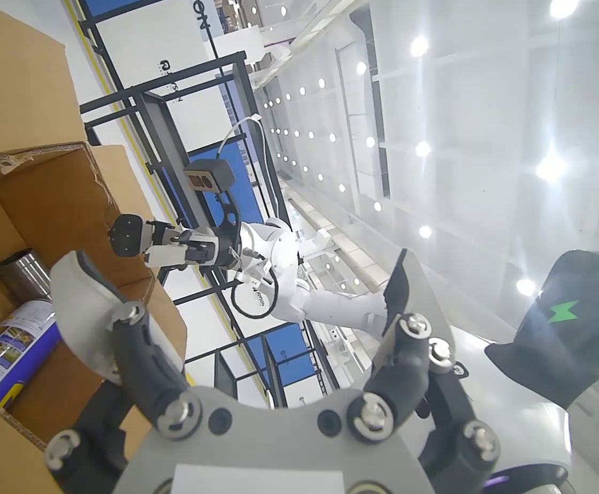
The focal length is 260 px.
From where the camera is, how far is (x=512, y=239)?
14.074 feet

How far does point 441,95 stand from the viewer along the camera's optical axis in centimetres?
413.0

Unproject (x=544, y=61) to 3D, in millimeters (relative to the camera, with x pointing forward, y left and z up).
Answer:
(3110, -3118, 2340)

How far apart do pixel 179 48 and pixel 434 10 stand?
3.765 m

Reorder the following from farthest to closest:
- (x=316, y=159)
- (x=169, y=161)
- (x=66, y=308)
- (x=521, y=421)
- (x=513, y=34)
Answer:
1. (x=316, y=159)
2. (x=513, y=34)
3. (x=169, y=161)
4. (x=521, y=421)
5. (x=66, y=308)

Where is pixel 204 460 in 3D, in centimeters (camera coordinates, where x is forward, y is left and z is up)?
(5.4, 2.1, -4.8)

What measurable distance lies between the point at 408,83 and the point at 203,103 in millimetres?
3640

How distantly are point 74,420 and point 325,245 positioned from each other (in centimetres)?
702.5

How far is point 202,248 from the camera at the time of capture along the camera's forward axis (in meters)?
0.300

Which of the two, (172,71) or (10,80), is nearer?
(10,80)

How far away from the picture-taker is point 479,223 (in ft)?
15.058

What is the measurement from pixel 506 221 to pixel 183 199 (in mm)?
5027

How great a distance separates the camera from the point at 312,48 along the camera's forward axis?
18.084 ft

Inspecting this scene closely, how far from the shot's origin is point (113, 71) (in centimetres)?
219.0

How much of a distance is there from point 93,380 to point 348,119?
20.692 feet

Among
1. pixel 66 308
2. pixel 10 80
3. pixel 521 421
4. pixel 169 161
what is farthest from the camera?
pixel 169 161

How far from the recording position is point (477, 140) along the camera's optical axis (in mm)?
4049

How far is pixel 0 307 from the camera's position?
26.6 cm

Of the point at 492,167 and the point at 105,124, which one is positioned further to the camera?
the point at 492,167

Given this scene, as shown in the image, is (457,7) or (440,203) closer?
(457,7)

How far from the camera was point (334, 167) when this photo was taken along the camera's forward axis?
6644mm

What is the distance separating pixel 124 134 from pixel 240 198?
1405mm

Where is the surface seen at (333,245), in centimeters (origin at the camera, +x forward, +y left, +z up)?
(712.5, -92.0, 3.7)
